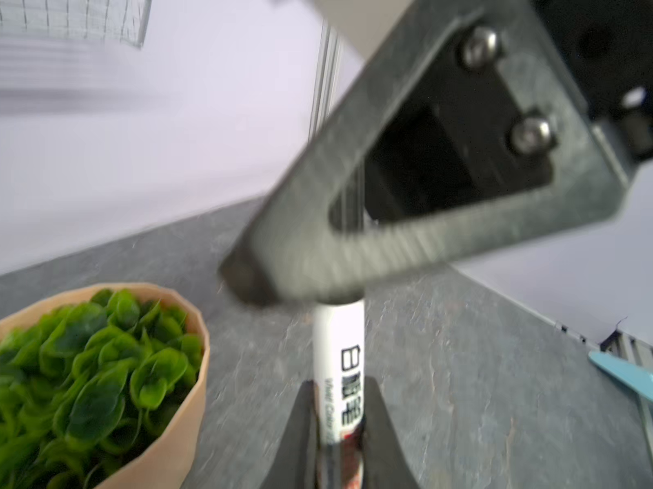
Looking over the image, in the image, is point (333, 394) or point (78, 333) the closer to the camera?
point (333, 394)

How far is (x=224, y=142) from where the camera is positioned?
0.54 metres

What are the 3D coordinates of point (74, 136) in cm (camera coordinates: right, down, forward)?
(-33.4, -13.4, 37.1)

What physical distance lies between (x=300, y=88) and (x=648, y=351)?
32.10 inches

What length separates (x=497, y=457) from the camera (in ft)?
0.94

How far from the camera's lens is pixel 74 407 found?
0.15m

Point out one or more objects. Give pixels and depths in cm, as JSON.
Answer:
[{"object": "tan pot", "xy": [177, 432], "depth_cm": 16.0}, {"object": "white pen", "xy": [338, 351], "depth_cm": 6.5}]

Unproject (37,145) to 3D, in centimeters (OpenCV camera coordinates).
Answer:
(-35.8, -11.5, 34.8)

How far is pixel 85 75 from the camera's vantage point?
357mm

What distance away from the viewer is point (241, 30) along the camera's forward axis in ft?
1.58

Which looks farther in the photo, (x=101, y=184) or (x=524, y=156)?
(x=101, y=184)

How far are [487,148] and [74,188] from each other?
51.2cm

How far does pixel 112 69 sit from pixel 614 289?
2.769 ft

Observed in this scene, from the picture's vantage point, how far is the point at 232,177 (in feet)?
1.92

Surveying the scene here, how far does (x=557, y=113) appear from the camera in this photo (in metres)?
0.06

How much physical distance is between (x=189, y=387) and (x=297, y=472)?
6.60 inches

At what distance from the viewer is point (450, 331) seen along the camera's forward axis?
41.1 centimetres

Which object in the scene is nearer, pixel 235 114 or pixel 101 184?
pixel 101 184
